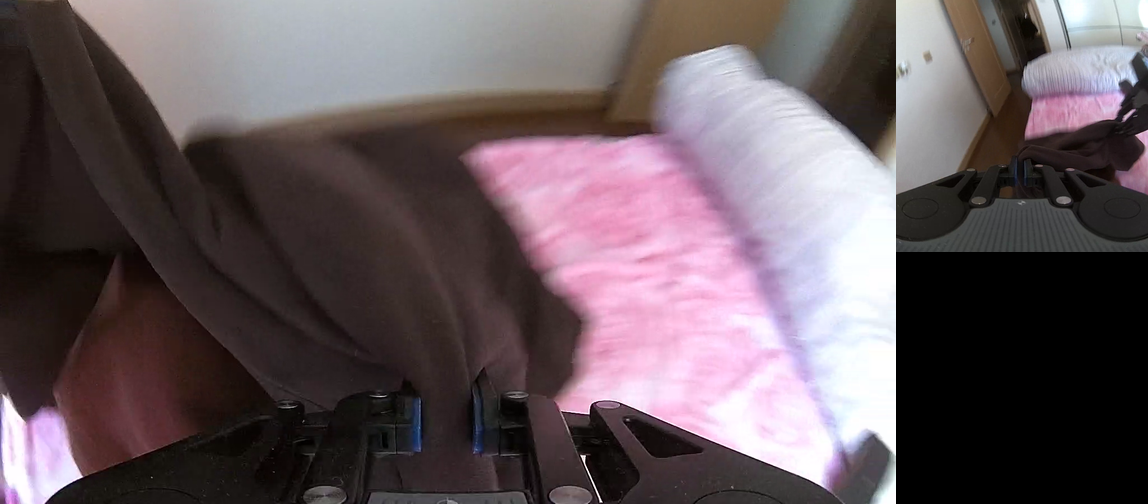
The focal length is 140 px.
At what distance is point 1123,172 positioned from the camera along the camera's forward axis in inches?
12.58

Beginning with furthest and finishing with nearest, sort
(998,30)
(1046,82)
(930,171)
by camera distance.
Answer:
(998,30), (930,171), (1046,82)

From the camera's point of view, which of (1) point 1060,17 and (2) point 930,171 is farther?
(1) point 1060,17

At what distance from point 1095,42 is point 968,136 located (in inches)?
82.31

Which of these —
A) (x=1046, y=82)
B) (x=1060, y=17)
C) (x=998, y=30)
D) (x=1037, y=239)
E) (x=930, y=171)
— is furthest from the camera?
(x=998, y=30)

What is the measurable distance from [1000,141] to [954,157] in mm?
493

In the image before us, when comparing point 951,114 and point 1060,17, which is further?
point 1060,17

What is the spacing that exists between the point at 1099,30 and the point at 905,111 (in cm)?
240.9

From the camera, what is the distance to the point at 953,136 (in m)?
1.183

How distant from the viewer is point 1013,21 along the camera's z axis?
8.617 ft

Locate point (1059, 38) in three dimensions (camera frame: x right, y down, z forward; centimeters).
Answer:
(54.0, -125.1, 173.3)

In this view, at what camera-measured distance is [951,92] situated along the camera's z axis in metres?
1.225

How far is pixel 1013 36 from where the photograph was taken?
8.912 ft

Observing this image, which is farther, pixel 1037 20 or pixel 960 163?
pixel 1037 20

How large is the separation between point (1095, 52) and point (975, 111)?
133.6 cm

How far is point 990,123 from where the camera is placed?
1740mm

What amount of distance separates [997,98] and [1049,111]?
1.367 m

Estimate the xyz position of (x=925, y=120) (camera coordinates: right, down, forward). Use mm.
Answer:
(-732, -39, 915)

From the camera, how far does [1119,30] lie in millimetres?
1383

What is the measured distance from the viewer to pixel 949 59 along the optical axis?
3.942 ft

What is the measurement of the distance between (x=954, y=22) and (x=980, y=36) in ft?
1.844

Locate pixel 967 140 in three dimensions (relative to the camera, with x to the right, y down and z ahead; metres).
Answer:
(-0.548, 0.147, 1.364)

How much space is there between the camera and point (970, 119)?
1472mm
